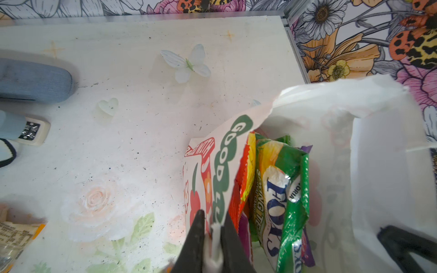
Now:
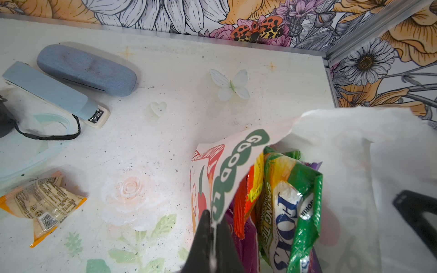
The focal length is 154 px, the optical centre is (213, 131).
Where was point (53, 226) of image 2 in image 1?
[7, 264]
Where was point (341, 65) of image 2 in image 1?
[300, 21]
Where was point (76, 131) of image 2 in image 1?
[10, 155]
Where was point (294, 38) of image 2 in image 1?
out of view
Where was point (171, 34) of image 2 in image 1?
[107, 18]
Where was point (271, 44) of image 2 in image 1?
[225, 10]
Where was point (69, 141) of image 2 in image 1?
[5, 168]
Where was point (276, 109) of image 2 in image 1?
[241, 80]
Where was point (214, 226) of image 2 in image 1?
on the gripper
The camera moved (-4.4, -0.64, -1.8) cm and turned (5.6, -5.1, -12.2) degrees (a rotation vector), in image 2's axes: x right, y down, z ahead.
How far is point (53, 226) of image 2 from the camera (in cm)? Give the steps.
Match in image 1: (7, 264)
Lens distortion: small, but non-square pixels can throw off triangulation
Estimated depth ≈ 23.0 cm
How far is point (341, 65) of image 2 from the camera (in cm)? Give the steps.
Match in image 1: (300, 21)
Lens distortion: small, but non-square pixels can throw off triangulation
Estimated depth ≈ 53.4 cm
